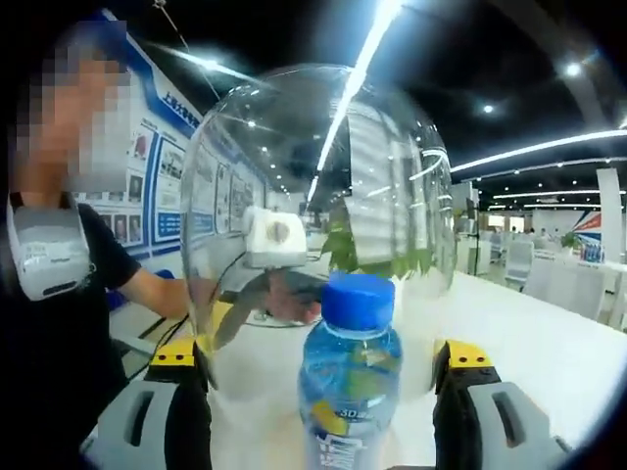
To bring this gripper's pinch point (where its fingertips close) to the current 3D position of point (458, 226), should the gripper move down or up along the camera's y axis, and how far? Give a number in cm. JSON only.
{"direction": "up", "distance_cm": 32.1}

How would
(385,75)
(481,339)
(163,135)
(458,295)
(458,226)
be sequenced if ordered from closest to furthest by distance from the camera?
(481,339), (458,295), (163,135), (385,75), (458,226)

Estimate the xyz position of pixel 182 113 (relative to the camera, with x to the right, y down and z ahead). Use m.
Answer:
(-1.654, -1.516, 1.692)

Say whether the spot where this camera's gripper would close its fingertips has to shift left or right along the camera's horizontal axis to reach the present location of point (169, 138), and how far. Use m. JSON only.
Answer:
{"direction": "left", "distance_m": 1.644}

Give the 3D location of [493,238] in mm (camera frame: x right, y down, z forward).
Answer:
(3666, -46, 3321)

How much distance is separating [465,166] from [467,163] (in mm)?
200

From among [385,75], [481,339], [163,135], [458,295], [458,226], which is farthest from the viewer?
[458,226]

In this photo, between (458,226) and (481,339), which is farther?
(458,226)

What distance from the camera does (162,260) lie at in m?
1.669

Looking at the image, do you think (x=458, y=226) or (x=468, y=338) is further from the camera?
(x=458, y=226)

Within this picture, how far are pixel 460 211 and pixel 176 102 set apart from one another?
5120mm

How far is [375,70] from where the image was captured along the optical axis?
182.7 cm

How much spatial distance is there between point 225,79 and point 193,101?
508mm

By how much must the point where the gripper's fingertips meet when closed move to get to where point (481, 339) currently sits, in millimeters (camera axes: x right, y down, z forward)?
(373, 183, 218)

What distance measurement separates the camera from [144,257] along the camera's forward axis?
1.370 meters

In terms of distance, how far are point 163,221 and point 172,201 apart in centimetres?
29.3

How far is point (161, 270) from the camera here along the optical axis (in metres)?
1.642

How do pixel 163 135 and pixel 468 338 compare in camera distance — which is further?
pixel 163 135

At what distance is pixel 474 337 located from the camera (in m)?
0.361

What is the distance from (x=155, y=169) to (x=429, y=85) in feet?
10.718

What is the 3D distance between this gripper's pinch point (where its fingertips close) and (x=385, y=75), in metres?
2.840

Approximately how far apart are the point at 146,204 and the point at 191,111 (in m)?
1.433

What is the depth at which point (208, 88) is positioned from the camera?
6.236 ft

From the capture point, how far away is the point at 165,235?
172.5cm

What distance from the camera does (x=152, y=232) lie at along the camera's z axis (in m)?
1.491

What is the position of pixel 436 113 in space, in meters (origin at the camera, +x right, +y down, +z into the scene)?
(1.712, -1.910, 2.318)

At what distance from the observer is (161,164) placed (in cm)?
151.1
